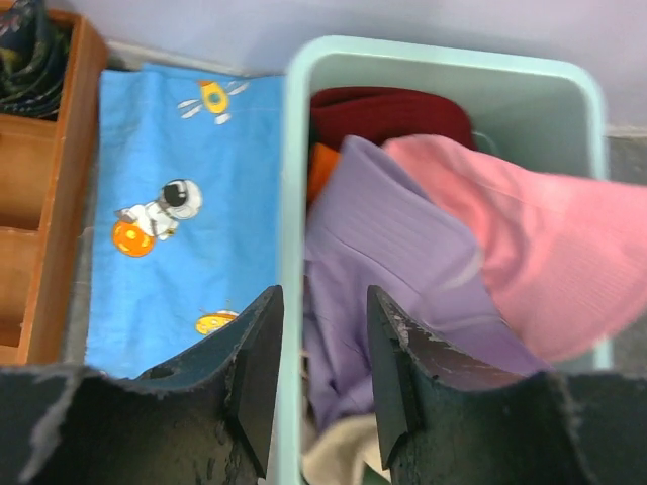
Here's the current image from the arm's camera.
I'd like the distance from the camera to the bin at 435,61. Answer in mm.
257mm
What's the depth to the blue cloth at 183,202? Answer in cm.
35cm
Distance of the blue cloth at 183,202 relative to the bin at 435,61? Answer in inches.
9in
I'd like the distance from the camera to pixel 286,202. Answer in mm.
235mm
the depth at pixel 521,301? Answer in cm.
25cm
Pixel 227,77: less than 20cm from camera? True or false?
false
